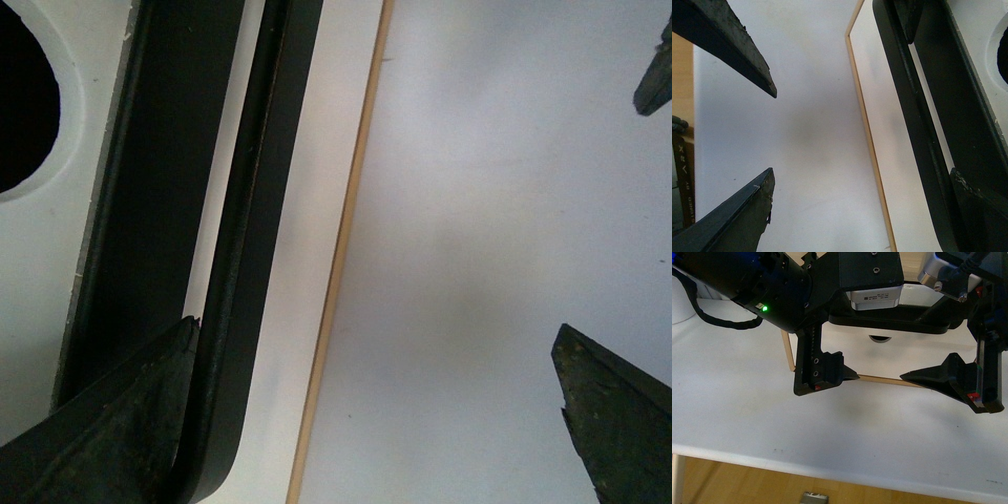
(1) Left or right: where is the handle near (919,131) relative to the jaws?
Solution: Right, I think.
(2) vertical gripper-frame offset to the handle near (919,131), in m?
Solution: Around 0.019 m up, I think.
(3) fingertips to the handle near (919,131), forward component along the approach axis only, in m?
Solution: Looks like 0.010 m.
